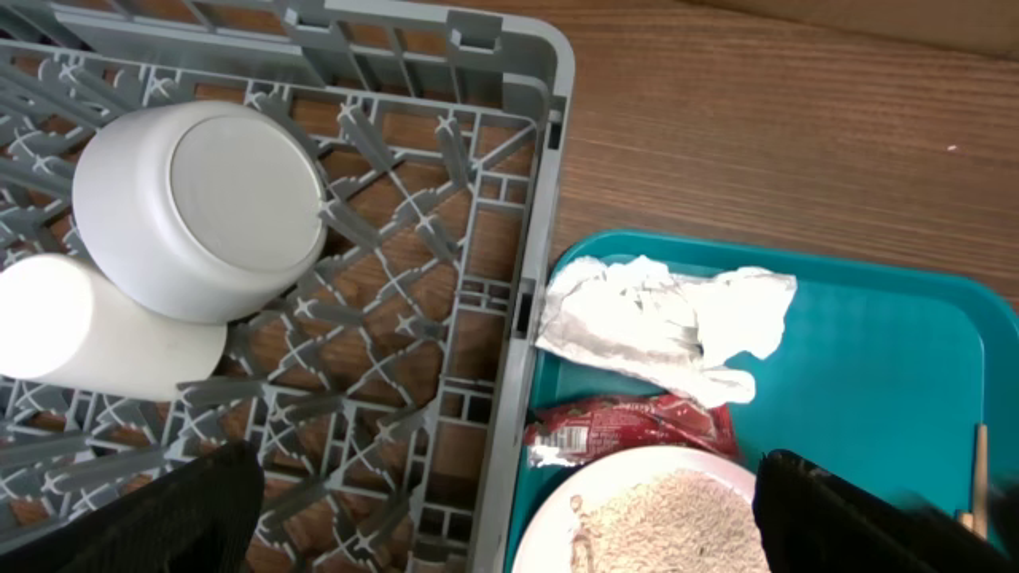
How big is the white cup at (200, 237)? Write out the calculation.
Actual span ≈ 10.8 cm
Opposite edges: (191, 102), (206, 321)
Span in the image = √((206 − 191)² + (321 − 102)²) = 220 px
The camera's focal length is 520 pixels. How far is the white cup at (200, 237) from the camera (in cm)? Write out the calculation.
Distance = focal length × actual span ÷ span in the image = 520 × 10.8 ÷ 220 = 25.5 cm
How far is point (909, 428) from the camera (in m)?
0.330
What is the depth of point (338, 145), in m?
0.355
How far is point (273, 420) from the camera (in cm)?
32.6
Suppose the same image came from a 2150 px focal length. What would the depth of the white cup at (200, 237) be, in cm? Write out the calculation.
Distance = focal length × actual span ÷ span in the image = 2150 × 10.8 ÷ 220 = 105.5 cm
